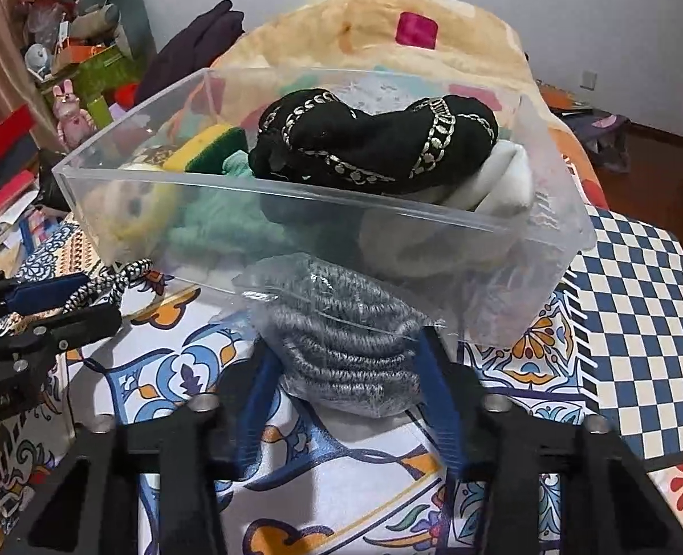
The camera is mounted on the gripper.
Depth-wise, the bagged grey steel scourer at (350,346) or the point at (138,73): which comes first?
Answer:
bagged grey steel scourer at (350,346)
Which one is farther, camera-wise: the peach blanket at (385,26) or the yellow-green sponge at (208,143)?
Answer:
peach blanket
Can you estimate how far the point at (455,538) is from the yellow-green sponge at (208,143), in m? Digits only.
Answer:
0.257
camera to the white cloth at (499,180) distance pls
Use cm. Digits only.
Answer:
9.9
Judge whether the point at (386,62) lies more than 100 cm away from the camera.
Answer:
nope
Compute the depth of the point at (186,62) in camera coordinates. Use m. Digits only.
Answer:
0.685
